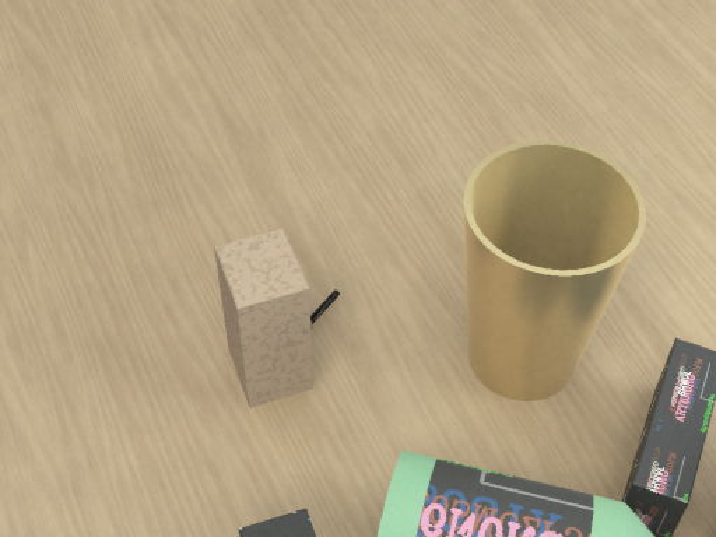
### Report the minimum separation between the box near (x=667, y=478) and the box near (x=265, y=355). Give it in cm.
16

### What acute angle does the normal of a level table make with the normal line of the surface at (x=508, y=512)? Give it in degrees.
6

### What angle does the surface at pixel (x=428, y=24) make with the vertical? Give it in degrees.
90

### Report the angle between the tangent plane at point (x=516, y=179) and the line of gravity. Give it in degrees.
6

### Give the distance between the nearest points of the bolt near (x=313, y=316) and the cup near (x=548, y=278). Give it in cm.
7

